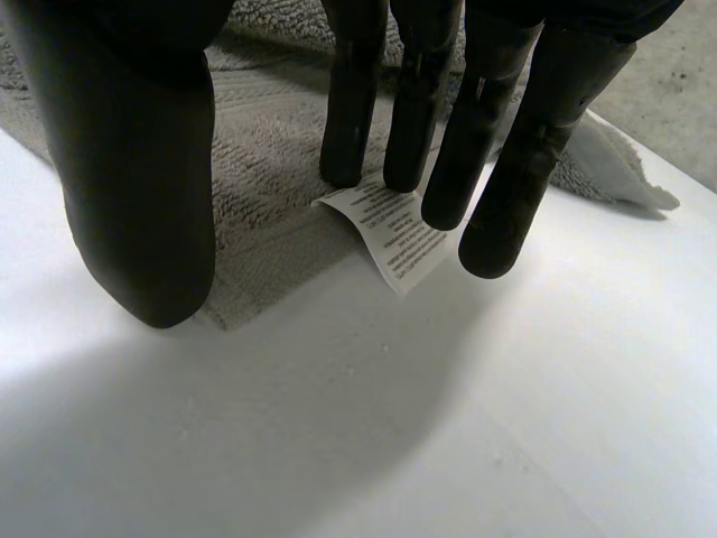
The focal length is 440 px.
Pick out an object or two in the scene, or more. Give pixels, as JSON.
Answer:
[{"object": "white label", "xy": [393, 229]}]

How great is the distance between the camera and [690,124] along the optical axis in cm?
49.9

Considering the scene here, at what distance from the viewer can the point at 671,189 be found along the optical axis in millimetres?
459

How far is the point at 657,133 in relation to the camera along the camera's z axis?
522 mm

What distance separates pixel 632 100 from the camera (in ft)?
1.735
